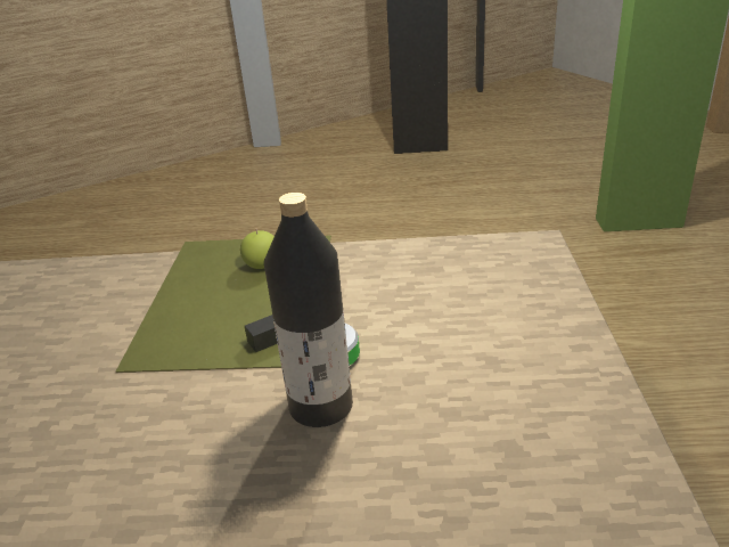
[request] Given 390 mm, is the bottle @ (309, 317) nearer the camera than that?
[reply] No.
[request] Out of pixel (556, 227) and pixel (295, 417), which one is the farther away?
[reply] Pixel (556, 227).
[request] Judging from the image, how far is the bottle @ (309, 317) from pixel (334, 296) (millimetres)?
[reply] 38 mm.
